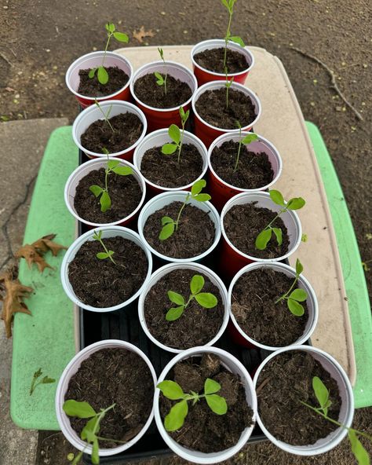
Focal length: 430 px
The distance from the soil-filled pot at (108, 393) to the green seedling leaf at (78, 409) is 0.042 metres.
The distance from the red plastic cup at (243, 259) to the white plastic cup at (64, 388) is 0.200 metres.
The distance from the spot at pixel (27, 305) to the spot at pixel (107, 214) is 0.146 metres.
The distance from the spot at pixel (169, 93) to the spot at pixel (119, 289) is 0.274 metres.
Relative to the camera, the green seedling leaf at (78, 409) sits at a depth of 0.337 metres.
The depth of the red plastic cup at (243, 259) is 0.426 metres.
